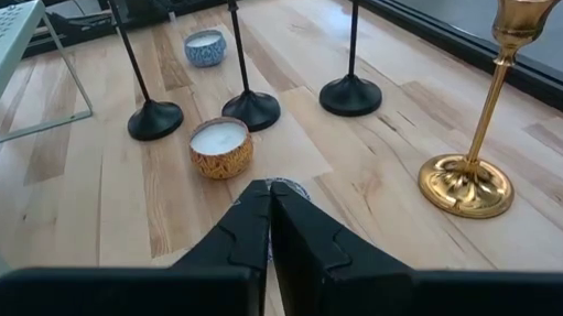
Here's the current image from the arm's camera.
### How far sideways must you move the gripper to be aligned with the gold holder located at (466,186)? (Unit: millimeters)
right: 166 millimeters

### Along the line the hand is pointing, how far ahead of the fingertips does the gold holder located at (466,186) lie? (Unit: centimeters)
14.5 centimeters

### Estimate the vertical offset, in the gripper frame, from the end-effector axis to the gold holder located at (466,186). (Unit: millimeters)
down: 77 millimeters

